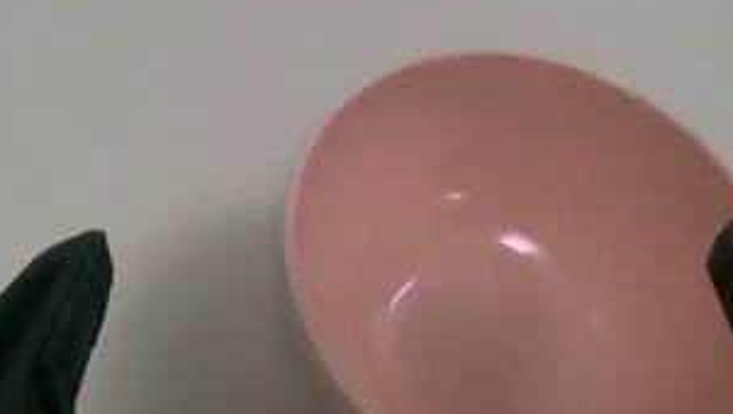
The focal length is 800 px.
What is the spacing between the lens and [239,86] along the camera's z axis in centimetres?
35.0

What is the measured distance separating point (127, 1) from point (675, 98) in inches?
10.36

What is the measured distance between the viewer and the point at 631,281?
273 millimetres

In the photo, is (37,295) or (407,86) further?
(407,86)

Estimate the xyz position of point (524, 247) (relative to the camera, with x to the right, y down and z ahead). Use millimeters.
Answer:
(58, 15, 299)

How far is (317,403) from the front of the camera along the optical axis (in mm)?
270

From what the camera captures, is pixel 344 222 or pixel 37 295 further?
pixel 344 222

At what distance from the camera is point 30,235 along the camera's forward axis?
288 millimetres

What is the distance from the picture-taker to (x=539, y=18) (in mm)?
416

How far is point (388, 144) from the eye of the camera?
283mm

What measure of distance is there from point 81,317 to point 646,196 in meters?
0.209

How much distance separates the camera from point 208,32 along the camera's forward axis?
36.5 cm

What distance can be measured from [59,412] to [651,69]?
1.212 ft

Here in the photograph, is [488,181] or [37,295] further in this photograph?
[488,181]

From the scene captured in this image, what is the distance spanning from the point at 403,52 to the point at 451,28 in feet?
0.108

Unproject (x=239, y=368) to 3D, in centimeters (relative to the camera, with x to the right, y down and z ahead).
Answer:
(-4.4, 5.6, 27.2)

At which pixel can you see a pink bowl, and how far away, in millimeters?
(529, 291), 296 millimeters

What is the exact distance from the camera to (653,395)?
9.73 inches
